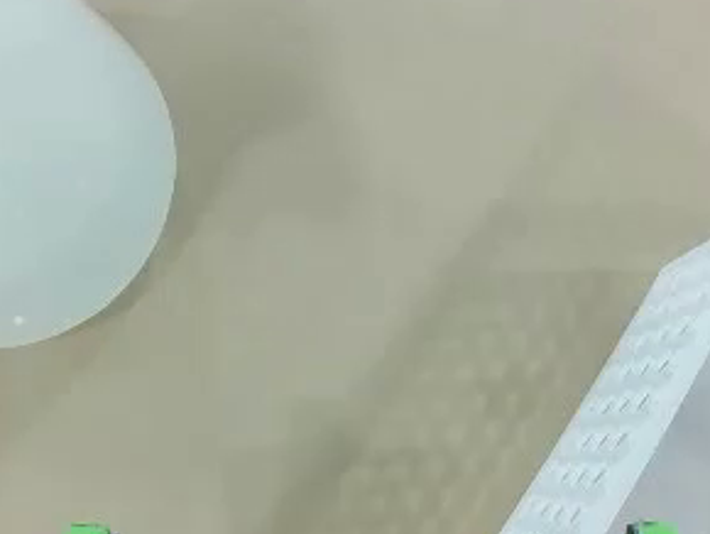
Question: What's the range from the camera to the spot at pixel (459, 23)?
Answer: Roughly 292mm.

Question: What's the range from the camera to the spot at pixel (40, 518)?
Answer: Roughly 243mm.

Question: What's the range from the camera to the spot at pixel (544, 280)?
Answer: Roughly 283mm.

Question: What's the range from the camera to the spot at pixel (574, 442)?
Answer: Roughly 260mm.

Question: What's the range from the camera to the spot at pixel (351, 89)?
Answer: Roughly 281mm.

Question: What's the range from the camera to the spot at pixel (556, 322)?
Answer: Roughly 282mm.

